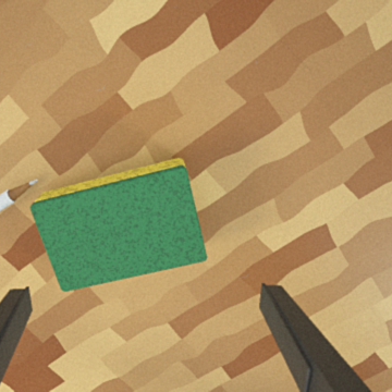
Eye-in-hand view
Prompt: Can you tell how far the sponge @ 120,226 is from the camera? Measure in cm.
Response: Roughly 22.2 centimetres

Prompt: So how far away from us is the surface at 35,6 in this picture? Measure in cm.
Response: Roughly 20.0 centimetres

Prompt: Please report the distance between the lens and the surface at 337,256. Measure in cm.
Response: Roughly 27.7 centimetres

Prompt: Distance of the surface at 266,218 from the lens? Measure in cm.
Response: Roughly 26.1 centimetres

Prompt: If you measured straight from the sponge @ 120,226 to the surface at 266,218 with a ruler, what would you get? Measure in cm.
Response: Roughly 10.2 centimetres

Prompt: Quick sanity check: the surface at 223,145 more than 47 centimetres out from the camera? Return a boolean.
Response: False

